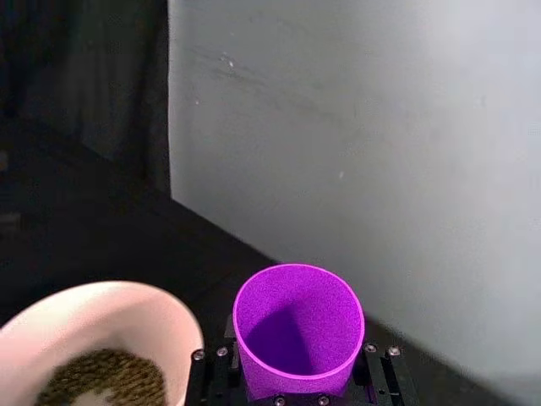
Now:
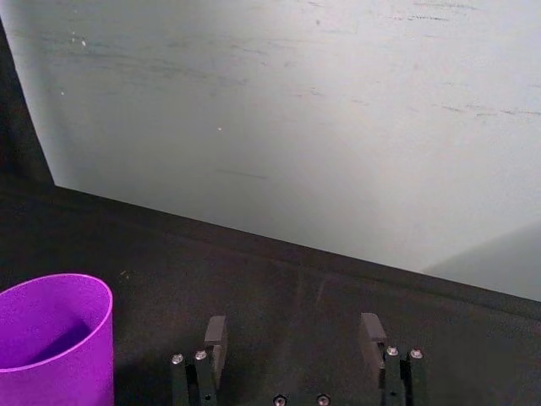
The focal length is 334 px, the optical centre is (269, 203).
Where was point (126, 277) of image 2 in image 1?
hidden
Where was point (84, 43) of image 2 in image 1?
[231, 64]
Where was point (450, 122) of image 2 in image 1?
out of view
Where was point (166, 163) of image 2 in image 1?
[277, 189]
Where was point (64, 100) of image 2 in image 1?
[197, 109]
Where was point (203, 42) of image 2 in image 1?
[349, 90]
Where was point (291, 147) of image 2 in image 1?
[412, 211]
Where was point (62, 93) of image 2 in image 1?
[197, 102]
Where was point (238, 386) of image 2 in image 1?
out of view
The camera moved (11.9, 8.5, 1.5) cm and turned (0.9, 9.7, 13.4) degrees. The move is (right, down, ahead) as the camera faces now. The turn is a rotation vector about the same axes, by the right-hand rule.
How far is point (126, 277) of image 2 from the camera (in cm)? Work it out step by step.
Match in image 1: hidden, so can't triangulate
Depth ≈ 32.3 cm
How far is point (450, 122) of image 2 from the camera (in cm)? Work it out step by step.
Match in image 1: out of view, so can't triangulate
Depth ≈ 55.7 cm
